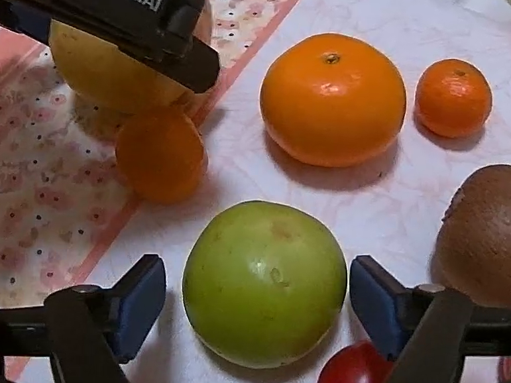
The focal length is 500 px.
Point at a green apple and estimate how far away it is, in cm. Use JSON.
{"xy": [264, 284], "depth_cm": 11.9}
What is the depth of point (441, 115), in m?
0.206
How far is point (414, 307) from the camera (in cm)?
9.9
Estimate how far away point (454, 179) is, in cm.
20.5
